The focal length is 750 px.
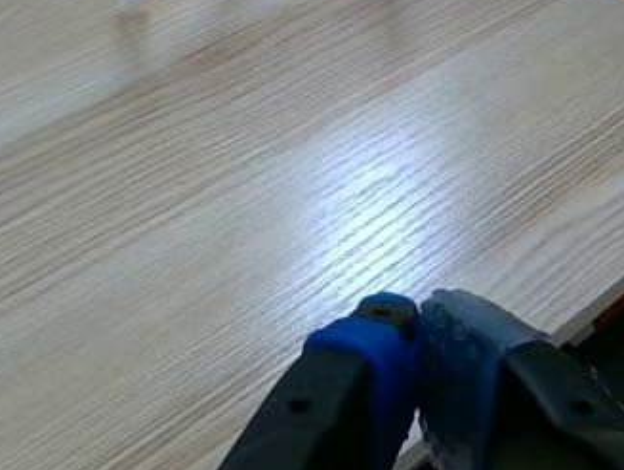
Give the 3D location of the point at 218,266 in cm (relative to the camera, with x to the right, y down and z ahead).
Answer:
(-3.3, 1.2, 26.8)

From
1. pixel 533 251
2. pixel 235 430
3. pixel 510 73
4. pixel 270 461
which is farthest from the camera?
pixel 510 73

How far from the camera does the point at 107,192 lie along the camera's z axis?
0.968 feet

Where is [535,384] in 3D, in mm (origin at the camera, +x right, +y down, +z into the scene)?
(28, 19, 91)

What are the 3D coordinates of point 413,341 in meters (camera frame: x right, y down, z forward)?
(0.016, 0.017, 0.118)

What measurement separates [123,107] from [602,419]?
276 mm

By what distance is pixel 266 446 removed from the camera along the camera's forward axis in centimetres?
8.2

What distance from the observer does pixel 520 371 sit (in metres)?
0.095

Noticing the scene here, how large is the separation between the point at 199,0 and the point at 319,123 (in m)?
0.105

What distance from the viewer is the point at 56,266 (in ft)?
0.900

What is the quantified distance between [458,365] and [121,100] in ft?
0.833

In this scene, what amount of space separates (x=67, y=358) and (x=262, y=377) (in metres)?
0.066

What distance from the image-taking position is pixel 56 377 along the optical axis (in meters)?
0.245

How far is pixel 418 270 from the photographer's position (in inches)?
10.22

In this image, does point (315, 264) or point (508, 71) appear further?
point (508, 71)

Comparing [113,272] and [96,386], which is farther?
[113,272]

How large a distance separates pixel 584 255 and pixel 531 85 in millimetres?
90

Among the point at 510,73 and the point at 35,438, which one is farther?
the point at 510,73

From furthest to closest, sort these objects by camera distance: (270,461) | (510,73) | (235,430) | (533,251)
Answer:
1. (510,73)
2. (533,251)
3. (235,430)
4. (270,461)

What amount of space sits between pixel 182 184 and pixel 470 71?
0.131m

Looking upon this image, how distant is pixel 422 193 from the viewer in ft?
0.924

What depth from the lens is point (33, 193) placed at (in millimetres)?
298

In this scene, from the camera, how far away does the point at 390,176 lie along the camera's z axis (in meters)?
0.288
